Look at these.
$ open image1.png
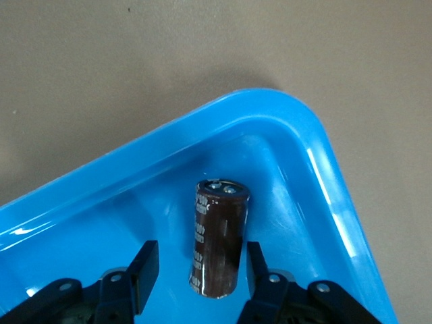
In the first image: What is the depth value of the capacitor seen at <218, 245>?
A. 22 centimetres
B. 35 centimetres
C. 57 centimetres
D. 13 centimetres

D. 13 centimetres

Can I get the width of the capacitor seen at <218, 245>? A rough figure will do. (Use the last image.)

3 centimetres.

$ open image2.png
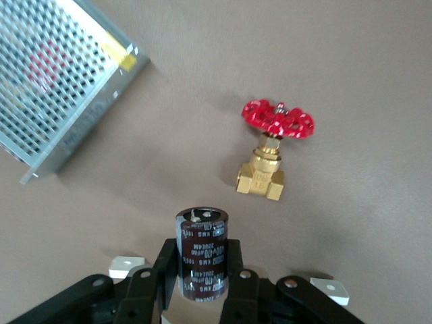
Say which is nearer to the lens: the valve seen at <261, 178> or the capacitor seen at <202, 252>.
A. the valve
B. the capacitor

B. the capacitor

